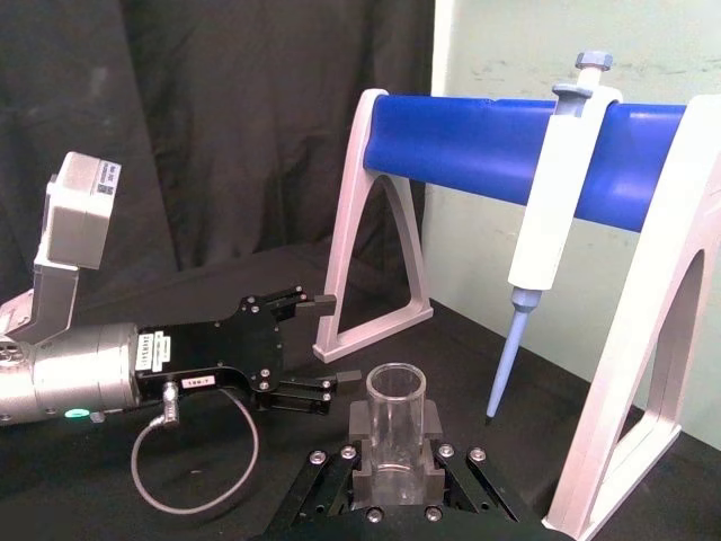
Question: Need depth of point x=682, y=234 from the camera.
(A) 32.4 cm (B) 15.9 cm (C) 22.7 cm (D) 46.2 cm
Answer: (C) 22.7 cm

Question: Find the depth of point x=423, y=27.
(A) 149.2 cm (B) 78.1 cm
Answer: (B) 78.1 cm

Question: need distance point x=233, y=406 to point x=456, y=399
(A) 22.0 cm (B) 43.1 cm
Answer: (A) 22.0 cm

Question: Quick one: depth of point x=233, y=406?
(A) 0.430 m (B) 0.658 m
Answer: (A) 0.430 m

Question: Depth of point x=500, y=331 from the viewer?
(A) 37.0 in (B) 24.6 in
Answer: (A) 37.0 in

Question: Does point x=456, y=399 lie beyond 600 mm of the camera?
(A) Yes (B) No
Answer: (B) No

